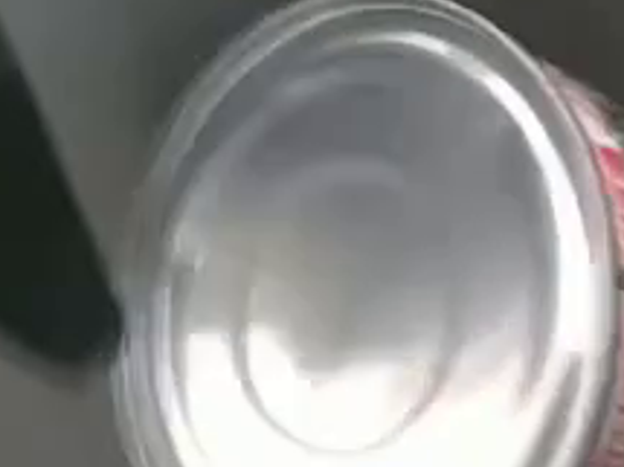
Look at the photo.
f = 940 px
Question: what depth is the spot at pixel column 486, row 120 at
Answer in cm. No need to be exact.
Answer: 11

Question: Give me the difference in range between the spot at pixel column 62, row 233 and the spot at pixel column 573, row 178, the first being farther. Answer in cm. No need to be exact.
Answer: 3

Question: In terms of distance to the camera, which is greater: the spot at pixel column 97, row 297 or the spot at pixel column 94, row 436?
Answer: spot at pixel column 94, row 436

